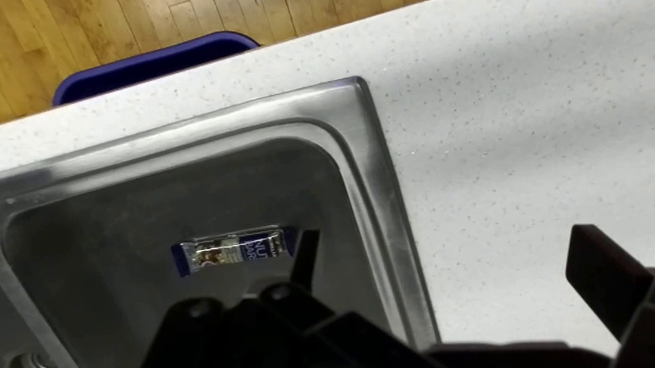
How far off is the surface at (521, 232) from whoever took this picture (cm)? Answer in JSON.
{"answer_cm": 44.4}
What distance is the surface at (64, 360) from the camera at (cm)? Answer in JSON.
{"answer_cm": 54.6}
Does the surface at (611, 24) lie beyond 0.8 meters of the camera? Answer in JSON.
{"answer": false}
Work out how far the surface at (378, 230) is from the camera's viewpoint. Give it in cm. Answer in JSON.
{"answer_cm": 45.0}
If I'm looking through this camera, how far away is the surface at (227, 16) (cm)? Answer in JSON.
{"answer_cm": 126.7}
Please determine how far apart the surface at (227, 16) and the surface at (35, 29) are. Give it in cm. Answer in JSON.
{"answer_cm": 53.2}
